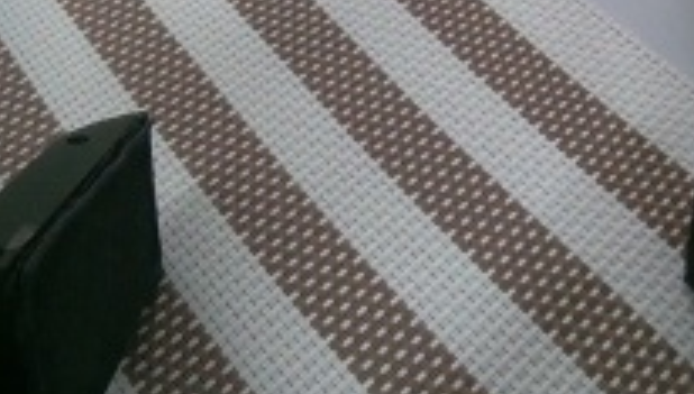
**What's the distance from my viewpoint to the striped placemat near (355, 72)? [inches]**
4.6

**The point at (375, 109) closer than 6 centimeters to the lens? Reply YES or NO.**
NO

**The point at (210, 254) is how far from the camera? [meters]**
0.104

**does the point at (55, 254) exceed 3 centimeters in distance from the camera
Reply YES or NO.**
YES

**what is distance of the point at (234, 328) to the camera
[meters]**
0.100

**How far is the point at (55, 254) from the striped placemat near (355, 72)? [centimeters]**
6.3

